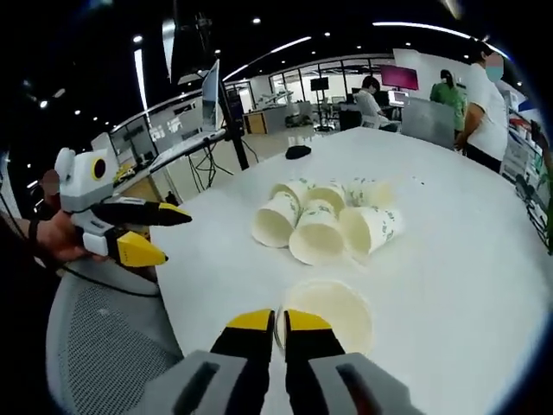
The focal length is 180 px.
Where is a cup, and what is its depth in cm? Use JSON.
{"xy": [275, 220], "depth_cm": 26.6}
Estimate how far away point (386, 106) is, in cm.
188.8
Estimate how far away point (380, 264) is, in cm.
22.6
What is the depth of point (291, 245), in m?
0.25
